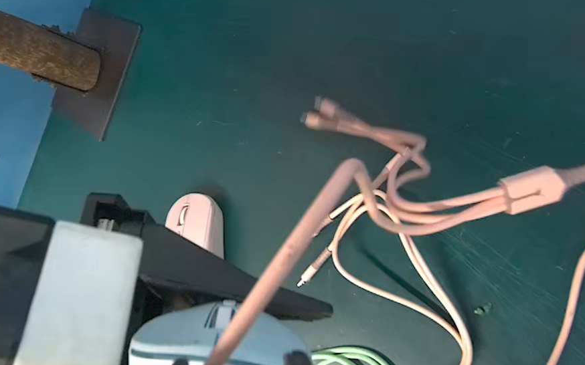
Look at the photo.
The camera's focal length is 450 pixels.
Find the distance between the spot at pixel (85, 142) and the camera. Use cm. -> ~56.4 cm
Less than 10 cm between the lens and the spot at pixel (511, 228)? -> No
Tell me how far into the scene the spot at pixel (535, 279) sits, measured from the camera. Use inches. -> ~12.0 in
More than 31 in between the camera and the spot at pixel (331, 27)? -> No
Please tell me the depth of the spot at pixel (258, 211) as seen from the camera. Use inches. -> ~16.2 in
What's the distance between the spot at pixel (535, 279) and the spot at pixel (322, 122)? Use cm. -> ~17.8 cm
